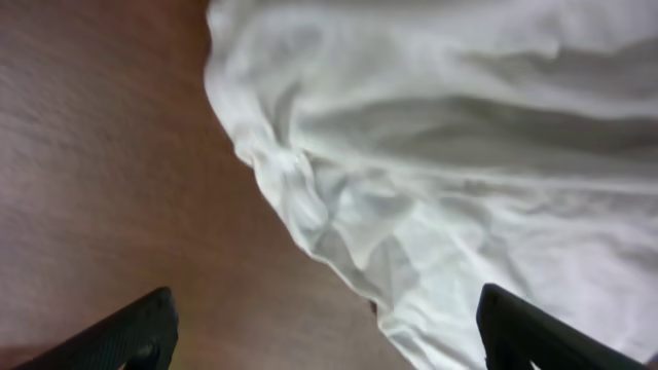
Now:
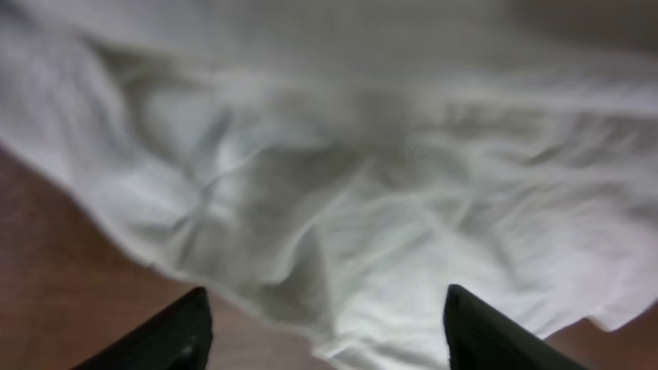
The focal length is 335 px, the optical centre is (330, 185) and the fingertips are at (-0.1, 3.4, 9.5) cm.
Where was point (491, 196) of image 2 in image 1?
[504, 233]
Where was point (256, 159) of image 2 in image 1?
[358, 200]
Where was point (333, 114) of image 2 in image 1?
[399, 180]
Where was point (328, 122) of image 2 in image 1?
[396, 184]
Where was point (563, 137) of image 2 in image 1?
[551, 199]
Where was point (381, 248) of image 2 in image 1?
[427, 260]
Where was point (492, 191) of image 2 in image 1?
[504, 229]
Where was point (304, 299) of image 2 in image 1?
[376, 285]
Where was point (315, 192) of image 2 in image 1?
[387, 219]
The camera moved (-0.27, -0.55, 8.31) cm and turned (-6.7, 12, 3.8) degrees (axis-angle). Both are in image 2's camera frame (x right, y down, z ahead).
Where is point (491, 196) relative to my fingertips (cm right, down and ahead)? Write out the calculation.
Match in image 1: (504, 233)
Lens distortion: small
Without the rotation = (504, 233) rotated by (6.7, -12, -3.8) degrees = (423, 183)
Parallax in x = 423 - 491 = -68 px
Pixels from centre = 423 - 330 = 93 px
Depth = (focal length × move right - pixels from centre × move ahead) / parallax = (335 × (-0.27) - 93 × 8.31) / (-68) = (-90.45 - 772.83) / (-68) = -863.28 / (-68) = 12.7 cm
Right of the camera = (x - centre x) × depth / focal length = (491 - 330) × 12.7 / 335 = 6.1 cm
Down from the camera = (y - centre y) × depth / focal length = (196 - 185) × 12.7 / 335 = 0.4 cm
Offset = (right, down, depth) - fingertips = (6.1, 0.4, 12.7) - (-0.1, 3.4, 9.5) = (6.2, -3.0, 3.2) cm
Between the fingers? no
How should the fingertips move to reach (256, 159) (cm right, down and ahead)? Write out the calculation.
Match in image 1: (358, 200)
Lens distortion: small
Without the rotation = (358, 200) rotated by (6.7, -12, -3.8) degrees = (287, 161)
Parallax in x = 287 - 256 = 31 px
Pixels from centre = 287 - 330 = -43 px
Depth = (focal length × move right - pixels from centre × move ahead) / parallax = (335 × (-0.27) - (-43) × 8.31) / 31 = (-90.45 - (-357.33)) / 31 = 266.88 / 31 = 8.6 cm
Right of the camera = (x - centre x) × depth / focal length = (256 - 330) × 8.6 / 335 = -1.9 cm
Down from the camera = (y - centre y) × depth / focal length = (159 - 185) × 8.6 / 335 = -0.7 cm
Offset = (right, down, depth) - fingertips = (-1.9, -0.7, 8.6) - (-0.1, 3.4, 9.5) = (-1.8, -4.1, -0.9) cm
Between the fingers? no
